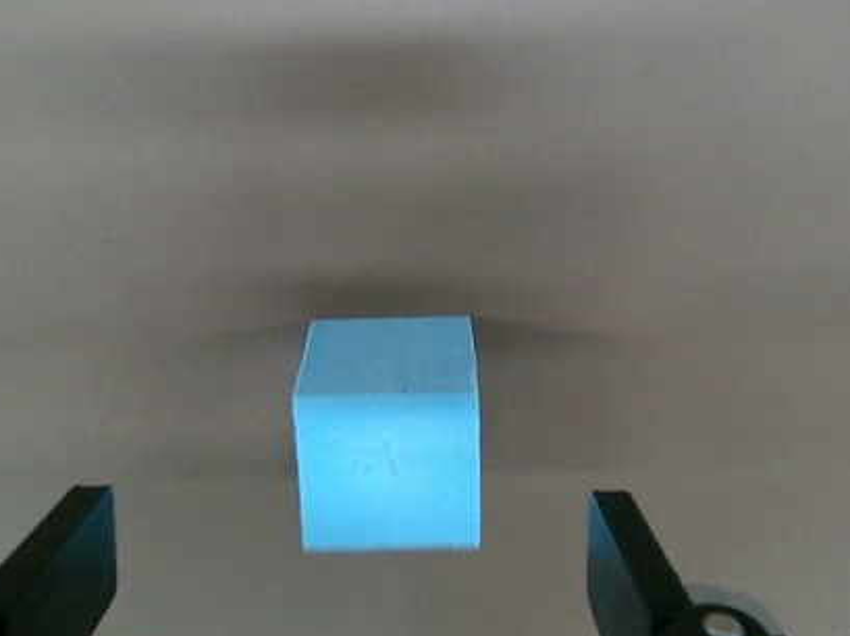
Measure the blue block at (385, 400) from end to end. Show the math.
Physical span ≈ 8.0 cm
Edges: (384, 318), (389, 549)
Span in pixels = √((389 - 384)² + (549 - 318)²) = 231 px
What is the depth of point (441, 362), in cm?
26.3
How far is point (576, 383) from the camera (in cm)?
31.5
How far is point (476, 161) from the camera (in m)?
0.289
